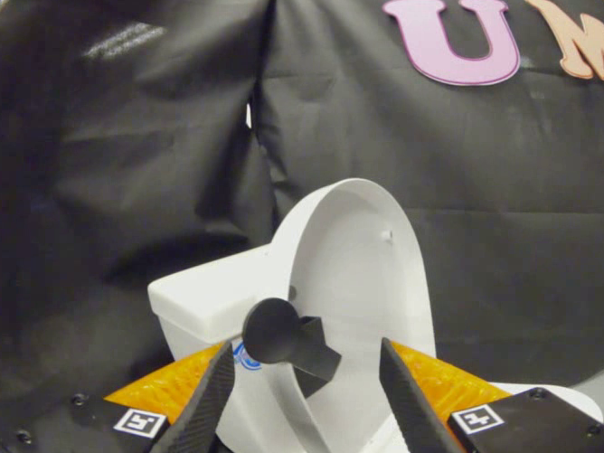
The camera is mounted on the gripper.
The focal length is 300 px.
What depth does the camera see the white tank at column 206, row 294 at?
Roughly 22.3 centimeters
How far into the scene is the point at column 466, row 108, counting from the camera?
Roughly 50.7 centimeters
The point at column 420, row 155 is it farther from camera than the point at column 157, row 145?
Yep
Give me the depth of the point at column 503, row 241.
Roughly 52.8 centimeters
